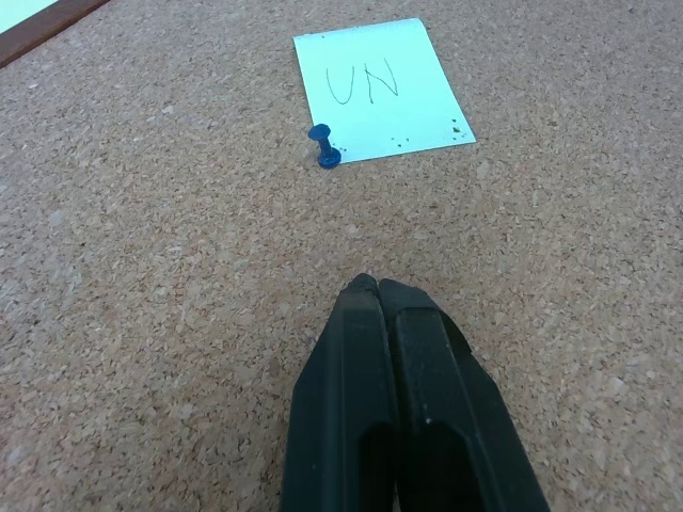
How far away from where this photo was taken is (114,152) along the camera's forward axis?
13.8cm

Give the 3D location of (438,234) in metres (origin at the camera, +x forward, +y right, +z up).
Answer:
(0.118, 0.027, 0.006)

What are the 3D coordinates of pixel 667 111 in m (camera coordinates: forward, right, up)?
(0.145, 0.113, 0.051)

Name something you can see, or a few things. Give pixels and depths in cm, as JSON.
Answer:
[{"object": "blue pin", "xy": [323, 148], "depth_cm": 12.9}, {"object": "note", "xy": [379, 90], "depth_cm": 15.3}]

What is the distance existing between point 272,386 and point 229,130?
3.51 inches

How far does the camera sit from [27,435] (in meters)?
0.091

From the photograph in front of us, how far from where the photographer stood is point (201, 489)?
0.278 feet

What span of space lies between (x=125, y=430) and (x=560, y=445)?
9.4 cm

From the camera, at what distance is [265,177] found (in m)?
0.131

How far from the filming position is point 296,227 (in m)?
0.120

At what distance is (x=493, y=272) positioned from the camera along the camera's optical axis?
4.37 inches

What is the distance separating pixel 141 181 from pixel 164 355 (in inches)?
2.35

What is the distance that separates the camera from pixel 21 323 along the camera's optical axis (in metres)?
0.105

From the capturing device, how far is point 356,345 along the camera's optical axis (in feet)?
0.220

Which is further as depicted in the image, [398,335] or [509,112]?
[509,112]

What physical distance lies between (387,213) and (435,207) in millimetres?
14

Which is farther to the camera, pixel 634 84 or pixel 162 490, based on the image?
pixel 634 84

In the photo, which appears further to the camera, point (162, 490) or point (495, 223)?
point (495, 223)
